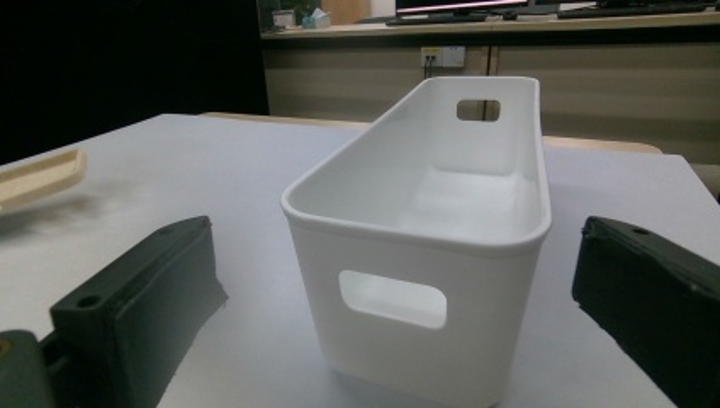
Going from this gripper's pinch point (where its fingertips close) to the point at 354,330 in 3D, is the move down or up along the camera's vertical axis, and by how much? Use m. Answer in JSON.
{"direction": "down", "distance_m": 0.048}

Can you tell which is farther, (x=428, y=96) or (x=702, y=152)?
(x=702, y=152)

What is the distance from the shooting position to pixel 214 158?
0.472m

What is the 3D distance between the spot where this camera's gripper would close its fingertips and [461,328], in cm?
5.1

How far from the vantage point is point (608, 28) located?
3.110 feet

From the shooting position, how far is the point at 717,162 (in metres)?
1.297

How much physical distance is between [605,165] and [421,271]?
1.128ft

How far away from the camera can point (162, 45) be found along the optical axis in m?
1.484

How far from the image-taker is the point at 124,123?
149.0 centimetres

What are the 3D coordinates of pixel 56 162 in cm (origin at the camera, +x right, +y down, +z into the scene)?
(-30.6, -4.1, 37.0)

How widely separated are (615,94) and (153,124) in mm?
1468

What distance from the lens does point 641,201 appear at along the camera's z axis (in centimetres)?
31.0

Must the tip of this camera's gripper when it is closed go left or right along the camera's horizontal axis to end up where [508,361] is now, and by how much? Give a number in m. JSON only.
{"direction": "right", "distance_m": 0.049}

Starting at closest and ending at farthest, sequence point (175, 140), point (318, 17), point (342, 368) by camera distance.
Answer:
point (342, 368) < point (175, 140) < point (318, 17)

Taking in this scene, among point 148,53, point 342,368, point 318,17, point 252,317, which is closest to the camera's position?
point 342,368

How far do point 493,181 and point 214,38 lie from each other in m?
1.433

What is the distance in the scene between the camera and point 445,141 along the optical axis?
374mm

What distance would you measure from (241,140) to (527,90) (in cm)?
37.7

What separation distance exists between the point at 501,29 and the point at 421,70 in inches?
19.17

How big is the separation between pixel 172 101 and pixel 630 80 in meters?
1.784

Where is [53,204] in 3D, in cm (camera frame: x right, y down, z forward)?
(-31.9, 0.2, 38.2)

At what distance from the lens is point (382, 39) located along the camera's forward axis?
3.921 feet

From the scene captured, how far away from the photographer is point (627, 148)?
0.467 m

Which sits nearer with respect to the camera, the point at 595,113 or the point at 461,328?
the point at 461,328

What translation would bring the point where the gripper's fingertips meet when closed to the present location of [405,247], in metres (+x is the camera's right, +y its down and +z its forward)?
(0.006, 0.008, 0.008)

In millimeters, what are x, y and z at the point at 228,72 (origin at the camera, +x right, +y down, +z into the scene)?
(-530, -528, 1487)

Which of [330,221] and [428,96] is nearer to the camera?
[330,221]
